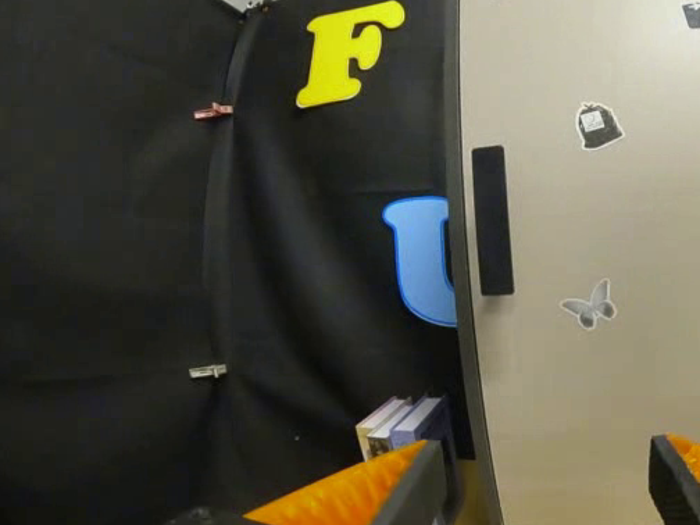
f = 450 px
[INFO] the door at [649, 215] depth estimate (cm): 31.1
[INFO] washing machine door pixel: Washing machine door not found
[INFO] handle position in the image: [492, 220]
